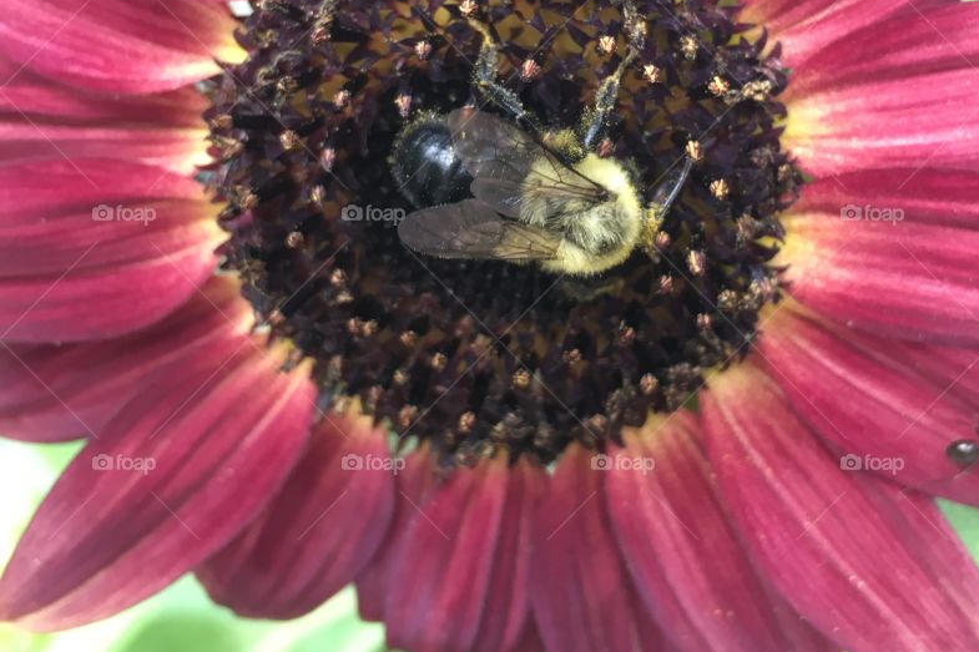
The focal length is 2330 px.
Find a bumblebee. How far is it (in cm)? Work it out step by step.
Pixel: (516, 193)
Edge pixels: (392, 165), (644, 230)
Size in the image = √((644 - 392)² + (230 - 165)²) = 260 px
Physical size ≈ 1.8 cm
Depth = focal length · physical size / size in the image = 2330 · 1.8 / 260 = 16.1 cm
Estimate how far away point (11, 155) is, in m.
0.154
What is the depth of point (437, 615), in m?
0.156
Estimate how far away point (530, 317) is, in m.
0.162
